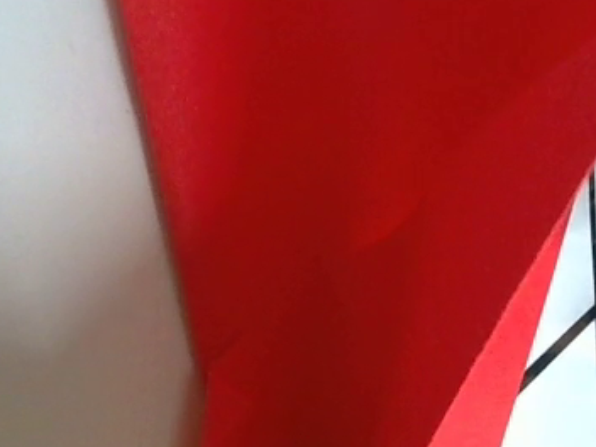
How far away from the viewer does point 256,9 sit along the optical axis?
3.12 inches

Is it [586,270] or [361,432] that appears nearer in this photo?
[361,432]

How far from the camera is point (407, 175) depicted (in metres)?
0.08

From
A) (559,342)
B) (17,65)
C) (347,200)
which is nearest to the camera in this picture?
(17,65)

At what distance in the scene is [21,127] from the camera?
65mm

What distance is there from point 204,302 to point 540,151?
4.1cm

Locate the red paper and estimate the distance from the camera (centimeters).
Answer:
[402, 119], 8.3 centimeters

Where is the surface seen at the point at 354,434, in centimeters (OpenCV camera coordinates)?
(0.7, 2.7, 8.4)

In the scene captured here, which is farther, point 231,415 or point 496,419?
point 496,419

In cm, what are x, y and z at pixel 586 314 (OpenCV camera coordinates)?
(7.3, 2.3, 16.4)

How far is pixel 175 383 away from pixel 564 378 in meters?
0.11

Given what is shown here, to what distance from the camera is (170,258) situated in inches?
3.02

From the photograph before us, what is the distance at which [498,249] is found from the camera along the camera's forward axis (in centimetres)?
7.0

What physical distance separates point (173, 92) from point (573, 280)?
11.8cm

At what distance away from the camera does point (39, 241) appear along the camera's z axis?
66mm

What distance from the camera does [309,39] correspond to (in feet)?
0.27

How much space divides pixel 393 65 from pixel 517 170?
0.068 feet

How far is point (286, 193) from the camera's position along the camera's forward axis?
0.08 meters
